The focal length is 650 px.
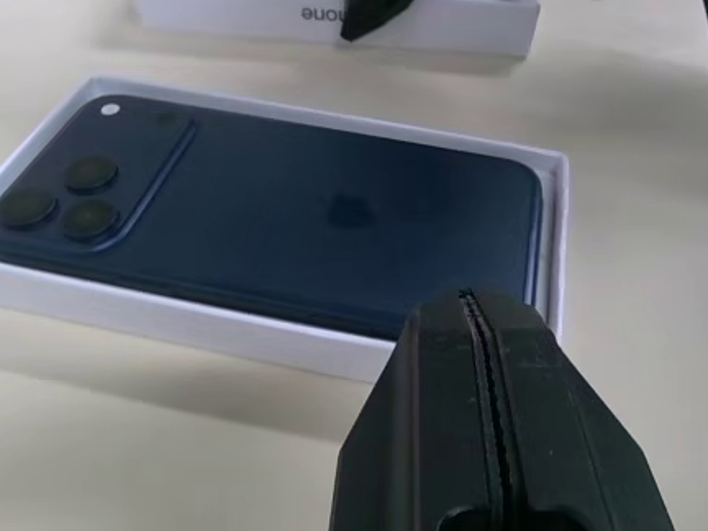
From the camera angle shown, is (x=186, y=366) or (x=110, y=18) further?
(x=110, y=18)

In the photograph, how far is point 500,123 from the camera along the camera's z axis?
0.836 feet

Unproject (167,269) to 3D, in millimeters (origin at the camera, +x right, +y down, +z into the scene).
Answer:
(-48, 1, 173)

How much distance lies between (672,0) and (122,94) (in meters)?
0.28

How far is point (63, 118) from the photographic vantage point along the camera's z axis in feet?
0.75

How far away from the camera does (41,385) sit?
17.7cm

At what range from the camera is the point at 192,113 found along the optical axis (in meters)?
0.22

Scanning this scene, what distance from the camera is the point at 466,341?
7.4cm

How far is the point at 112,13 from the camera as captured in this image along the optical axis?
0.981 ft

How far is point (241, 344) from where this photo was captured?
0.18 meters

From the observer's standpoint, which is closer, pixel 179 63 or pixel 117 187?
pixel 117 187

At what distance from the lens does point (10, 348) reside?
0.605ft

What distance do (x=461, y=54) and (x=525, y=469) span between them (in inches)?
9.99

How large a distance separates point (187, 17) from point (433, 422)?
0.880ft

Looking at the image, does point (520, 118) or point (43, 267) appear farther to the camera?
point (520, 118)

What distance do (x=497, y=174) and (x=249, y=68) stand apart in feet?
0.40

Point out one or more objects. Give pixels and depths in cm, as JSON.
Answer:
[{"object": "box", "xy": [297, 340], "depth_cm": 17.2}, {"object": "lid", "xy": [444, 18], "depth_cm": 27.7}]

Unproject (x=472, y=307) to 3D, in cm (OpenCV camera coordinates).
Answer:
(1.5, 0.5, 8.2)
